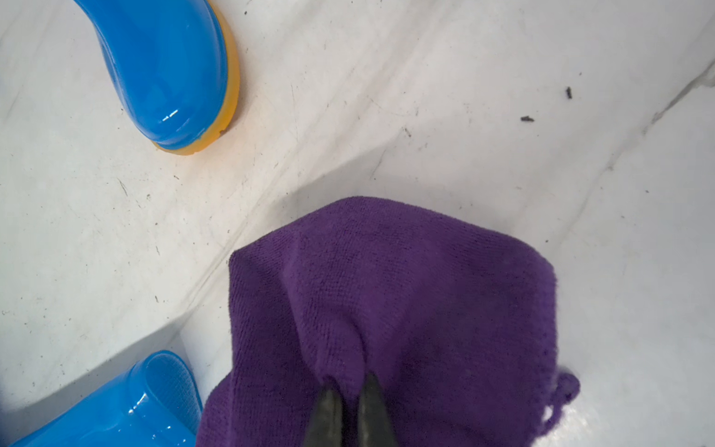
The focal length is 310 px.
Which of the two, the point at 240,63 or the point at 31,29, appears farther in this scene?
the point at 31,29

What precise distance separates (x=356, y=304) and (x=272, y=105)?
150mm

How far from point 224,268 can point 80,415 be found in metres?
0.13

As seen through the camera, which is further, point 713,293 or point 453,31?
point 453,31

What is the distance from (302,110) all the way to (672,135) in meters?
0.18

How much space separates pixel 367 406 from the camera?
8.1 cm

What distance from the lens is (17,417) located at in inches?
9.88

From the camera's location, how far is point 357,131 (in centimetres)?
18.2

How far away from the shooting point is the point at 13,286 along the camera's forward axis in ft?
0.88

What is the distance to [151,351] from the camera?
21.6cm

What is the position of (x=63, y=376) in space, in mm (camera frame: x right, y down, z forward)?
(-229, 111, 239)

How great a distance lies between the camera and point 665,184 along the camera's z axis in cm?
13.6

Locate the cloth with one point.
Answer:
[397,284]

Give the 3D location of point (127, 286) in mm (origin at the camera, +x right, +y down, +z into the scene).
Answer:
(-169, 43, 227)

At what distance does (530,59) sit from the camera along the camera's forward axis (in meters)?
0.16

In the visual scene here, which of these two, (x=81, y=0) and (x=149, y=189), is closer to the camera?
(x=81, y=0)

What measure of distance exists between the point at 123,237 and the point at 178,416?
129 mm

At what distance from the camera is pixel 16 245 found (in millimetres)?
270
